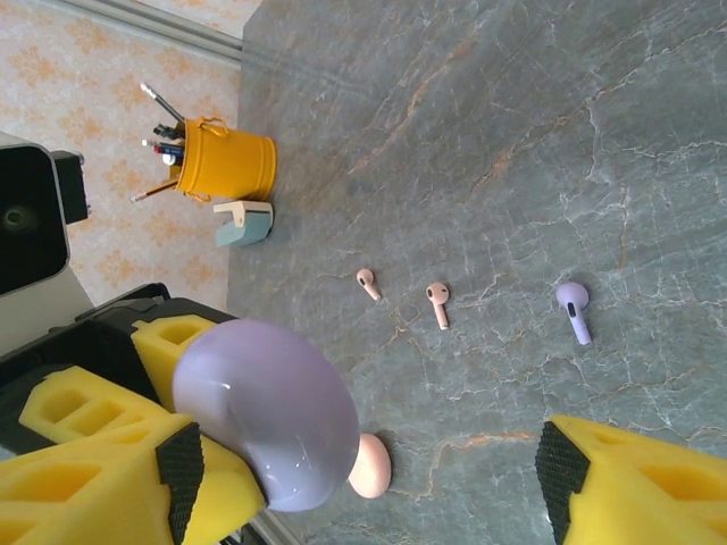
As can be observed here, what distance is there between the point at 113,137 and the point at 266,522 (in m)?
0.61

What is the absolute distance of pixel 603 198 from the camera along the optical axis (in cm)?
23.0

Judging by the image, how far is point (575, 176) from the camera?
0.24 m

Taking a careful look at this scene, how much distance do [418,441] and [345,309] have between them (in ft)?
0.47

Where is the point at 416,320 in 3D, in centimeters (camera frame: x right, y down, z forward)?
(3.7, 4.0, 34.3)

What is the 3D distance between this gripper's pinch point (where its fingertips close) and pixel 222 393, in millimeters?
33

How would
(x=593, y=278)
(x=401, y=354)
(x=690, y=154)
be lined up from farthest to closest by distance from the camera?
(x=401, y=354), (x=593, y=278), (x=690, y=154)

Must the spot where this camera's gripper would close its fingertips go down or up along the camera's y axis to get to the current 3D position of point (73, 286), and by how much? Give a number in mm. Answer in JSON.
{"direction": "up", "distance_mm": 29}

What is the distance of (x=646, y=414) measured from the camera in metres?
0.21

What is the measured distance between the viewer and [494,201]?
0.29 m

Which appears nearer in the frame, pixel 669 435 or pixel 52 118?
pixel 669 435

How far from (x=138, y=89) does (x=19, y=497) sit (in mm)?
801

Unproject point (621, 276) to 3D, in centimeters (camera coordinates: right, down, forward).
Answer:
(12.7, 0.4, 22.0)

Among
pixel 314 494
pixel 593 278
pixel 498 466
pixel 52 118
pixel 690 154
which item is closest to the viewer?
pixel 314 494

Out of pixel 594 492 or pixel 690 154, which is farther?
pixel 690 154

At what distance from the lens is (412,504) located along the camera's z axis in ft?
1.09

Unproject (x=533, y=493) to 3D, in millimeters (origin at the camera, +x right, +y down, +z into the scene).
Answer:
(95, 129, 253)

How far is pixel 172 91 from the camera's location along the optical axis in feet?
2.46

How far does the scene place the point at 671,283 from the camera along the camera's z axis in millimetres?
202

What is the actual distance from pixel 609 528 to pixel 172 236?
78.1 cm

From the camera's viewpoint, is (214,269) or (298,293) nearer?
(298,293)

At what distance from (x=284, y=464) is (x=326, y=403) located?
0.02 m

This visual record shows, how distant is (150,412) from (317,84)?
466 millimetres

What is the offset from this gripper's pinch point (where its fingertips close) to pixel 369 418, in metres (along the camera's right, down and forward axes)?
(0.001, 0.095, 0.291)

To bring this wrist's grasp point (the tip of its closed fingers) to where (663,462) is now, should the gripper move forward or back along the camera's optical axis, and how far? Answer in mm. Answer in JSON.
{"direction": "back", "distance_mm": 24}

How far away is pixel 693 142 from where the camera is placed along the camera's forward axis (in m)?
0.20

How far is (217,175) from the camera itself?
551 mm
